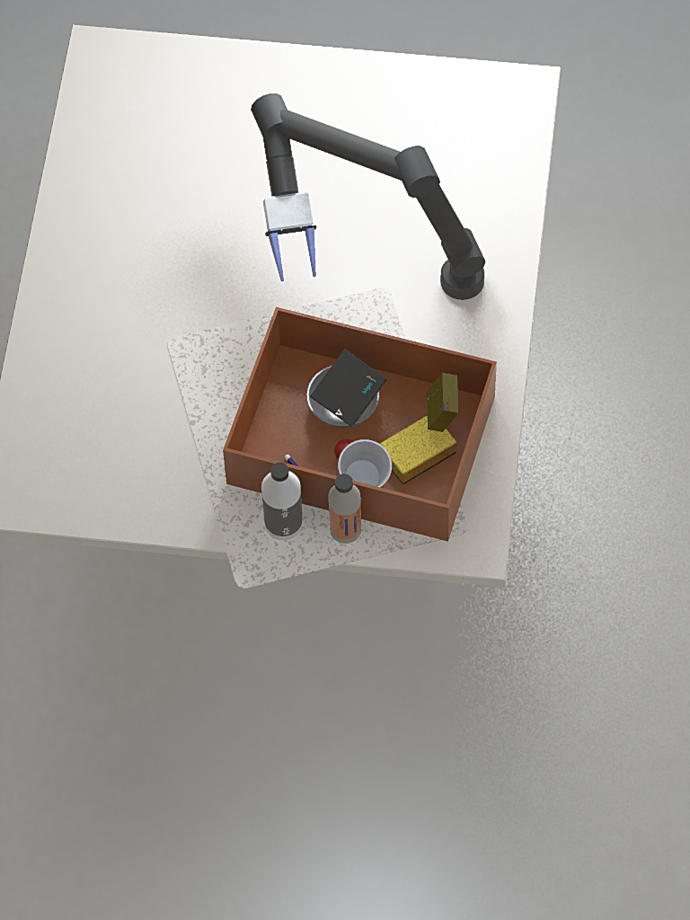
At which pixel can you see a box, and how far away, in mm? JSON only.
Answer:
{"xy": [442, 402], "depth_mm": 5254}

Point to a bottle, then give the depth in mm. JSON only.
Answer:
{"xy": [282, 503], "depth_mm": 5147}

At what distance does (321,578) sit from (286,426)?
80.6cm

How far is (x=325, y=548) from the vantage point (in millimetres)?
5253

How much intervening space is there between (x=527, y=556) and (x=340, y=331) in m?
0.97

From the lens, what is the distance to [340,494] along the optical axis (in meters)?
5.13

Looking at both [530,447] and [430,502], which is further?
[530,447]

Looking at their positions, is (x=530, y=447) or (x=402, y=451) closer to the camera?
(x=402, y=451)

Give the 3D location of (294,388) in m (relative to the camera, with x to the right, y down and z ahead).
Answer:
(-0.090, -0.126, 5.406)

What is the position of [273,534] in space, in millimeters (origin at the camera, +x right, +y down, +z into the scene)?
(-122, 127, 5252)

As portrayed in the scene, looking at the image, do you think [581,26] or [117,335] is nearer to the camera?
[117,335]

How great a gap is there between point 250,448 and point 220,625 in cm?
80.5

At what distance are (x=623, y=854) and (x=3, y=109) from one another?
2.17 m

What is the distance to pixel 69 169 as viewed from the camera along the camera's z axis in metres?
5.65

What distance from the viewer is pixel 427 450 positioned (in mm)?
5295

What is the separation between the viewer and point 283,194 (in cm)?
529.9

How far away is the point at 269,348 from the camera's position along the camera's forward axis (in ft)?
17.57

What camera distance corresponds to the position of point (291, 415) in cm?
538.0

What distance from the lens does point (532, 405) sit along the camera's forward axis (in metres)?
6.30
